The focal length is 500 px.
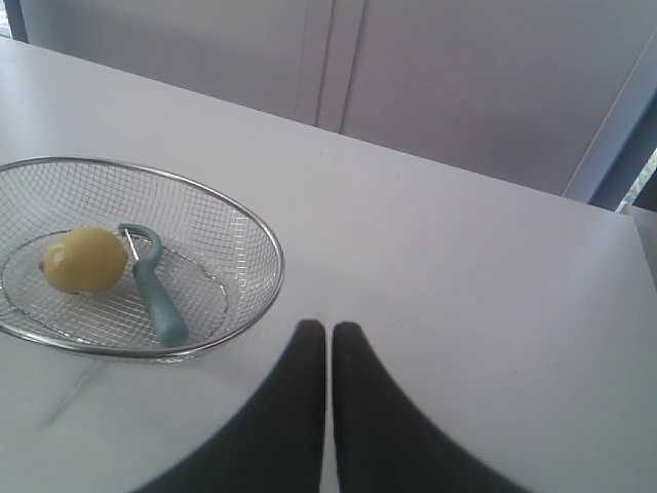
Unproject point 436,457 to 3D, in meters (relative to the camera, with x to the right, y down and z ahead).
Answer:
(0.014, 0.030, 0.066)

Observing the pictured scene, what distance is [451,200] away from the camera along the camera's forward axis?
67.5 centimetres

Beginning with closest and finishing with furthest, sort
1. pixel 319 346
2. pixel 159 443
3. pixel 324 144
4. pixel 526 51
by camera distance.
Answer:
pixel 319 346
pixel 159 443
pixel 324 144
pixel 526 51

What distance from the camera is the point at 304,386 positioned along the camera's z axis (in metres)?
0.087

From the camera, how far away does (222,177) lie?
0.639 meters

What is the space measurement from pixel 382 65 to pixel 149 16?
557 millimetres

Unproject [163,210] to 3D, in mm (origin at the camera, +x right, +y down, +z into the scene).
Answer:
(-170, -15, 527)

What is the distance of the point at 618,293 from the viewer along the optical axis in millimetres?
579

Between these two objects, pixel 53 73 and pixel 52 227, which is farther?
pixel 53 73

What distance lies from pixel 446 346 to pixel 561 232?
276 mm

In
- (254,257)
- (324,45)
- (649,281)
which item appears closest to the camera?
(254,257)

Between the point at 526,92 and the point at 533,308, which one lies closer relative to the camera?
the point at 533,308

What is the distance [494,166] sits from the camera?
47.97 inches

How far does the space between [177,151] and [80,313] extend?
283 millimetres

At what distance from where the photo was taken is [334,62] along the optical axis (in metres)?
1.162

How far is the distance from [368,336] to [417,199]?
24.6 centimetres

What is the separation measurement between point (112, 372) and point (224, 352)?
0.292ft

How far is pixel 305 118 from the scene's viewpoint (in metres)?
1.261

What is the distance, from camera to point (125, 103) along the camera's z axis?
748mm

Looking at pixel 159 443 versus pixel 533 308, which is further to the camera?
pixel 533 308

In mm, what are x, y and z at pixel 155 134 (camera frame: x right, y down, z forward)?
(-235, -124, 694)

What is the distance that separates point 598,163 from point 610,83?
7.38 inches

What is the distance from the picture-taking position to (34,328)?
0.429 meters
